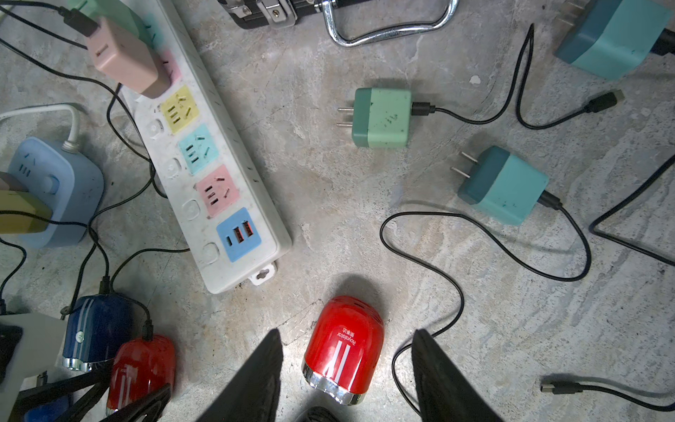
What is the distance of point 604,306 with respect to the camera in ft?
0.599

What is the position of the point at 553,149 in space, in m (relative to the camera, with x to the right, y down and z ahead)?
(0.172, -0.045, 0.194)

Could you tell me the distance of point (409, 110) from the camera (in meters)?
0.190

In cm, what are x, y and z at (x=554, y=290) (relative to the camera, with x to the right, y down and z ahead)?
(16.8, 6.1, 18.9)

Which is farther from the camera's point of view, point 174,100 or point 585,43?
point 174,100

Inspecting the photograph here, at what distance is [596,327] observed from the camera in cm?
18.3

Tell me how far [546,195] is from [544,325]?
0.318ft

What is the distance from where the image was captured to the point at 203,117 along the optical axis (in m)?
0.217

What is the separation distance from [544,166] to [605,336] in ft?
0.426

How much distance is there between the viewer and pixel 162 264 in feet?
0.821

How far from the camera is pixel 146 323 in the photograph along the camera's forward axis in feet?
0.785

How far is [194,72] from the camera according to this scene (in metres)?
0.223

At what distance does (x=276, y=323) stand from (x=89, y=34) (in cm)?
26.9

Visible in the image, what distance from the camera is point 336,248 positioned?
8.66 inches

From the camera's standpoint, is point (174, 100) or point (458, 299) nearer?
point (458, 299)

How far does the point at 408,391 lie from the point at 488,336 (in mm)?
80

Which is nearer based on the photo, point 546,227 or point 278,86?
point 546,227

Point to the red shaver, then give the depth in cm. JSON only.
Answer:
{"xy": [142, 365], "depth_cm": 22.2}
